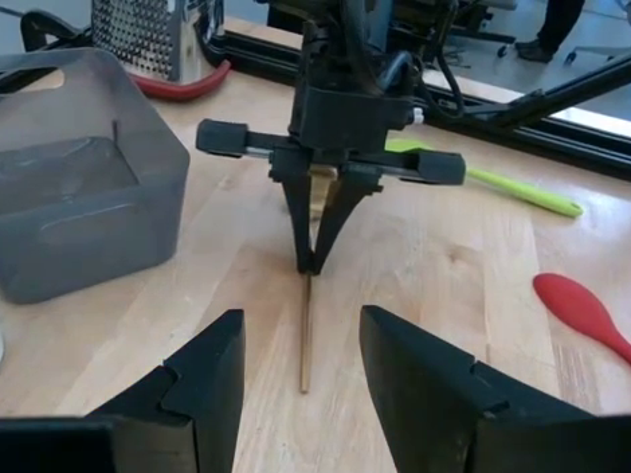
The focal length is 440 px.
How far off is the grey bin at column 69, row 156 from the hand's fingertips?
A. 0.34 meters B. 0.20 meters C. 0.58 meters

A

